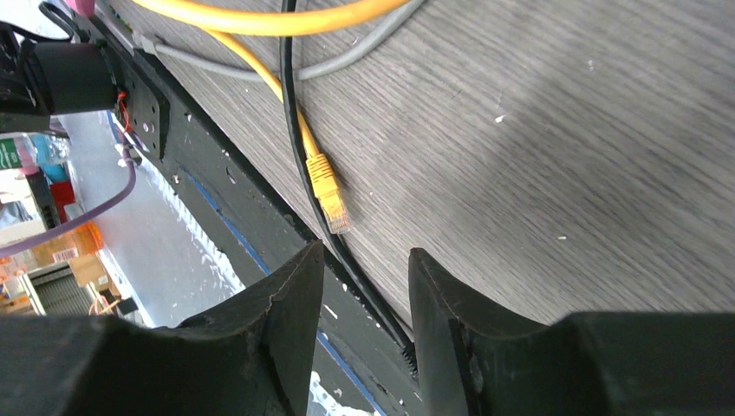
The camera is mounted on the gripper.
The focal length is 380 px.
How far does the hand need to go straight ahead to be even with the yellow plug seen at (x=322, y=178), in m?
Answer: Roughly 0.059 m ahead of the tips.
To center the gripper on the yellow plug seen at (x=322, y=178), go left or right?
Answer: Left, judging by the image.
